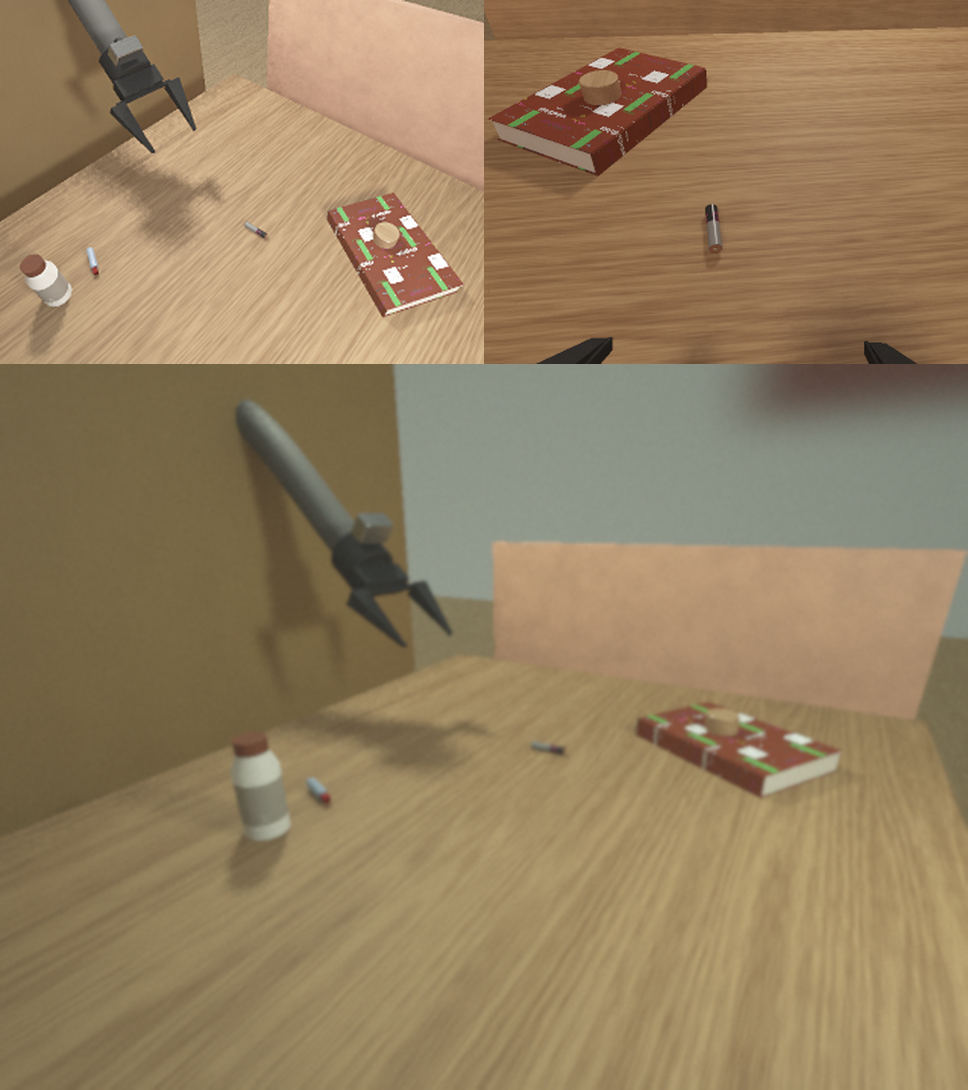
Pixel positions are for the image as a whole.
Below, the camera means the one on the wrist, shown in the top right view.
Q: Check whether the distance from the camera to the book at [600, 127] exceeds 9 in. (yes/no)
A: yes
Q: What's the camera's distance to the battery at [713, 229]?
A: 13.2 in
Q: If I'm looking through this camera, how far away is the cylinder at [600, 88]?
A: 17.5 in
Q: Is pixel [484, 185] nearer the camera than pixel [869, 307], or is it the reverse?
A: pixel [869, 307]
